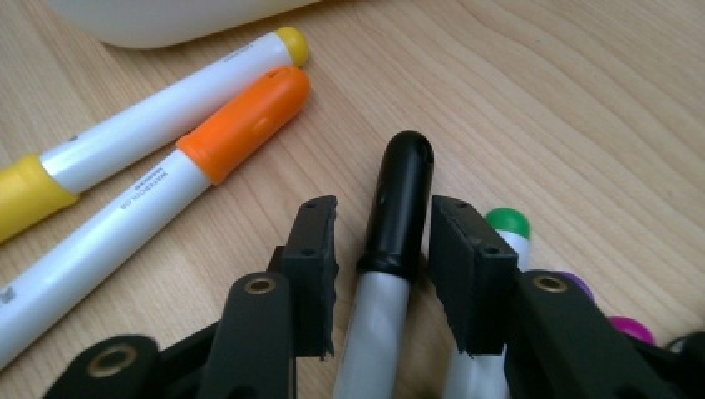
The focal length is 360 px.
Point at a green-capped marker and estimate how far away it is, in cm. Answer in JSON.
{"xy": [509, 223], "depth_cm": 9.0}
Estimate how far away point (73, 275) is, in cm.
9.5
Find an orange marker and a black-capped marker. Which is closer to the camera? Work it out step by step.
Orange marker: at (236, 125), depth ≈ 11.0 cm
Black-capped marker: at (398, 216), depth ≈ 8.8 cm
Depths: 8.8 < 11.0
Answer: black-capped marker
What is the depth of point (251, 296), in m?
0.06
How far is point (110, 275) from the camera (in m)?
0.11
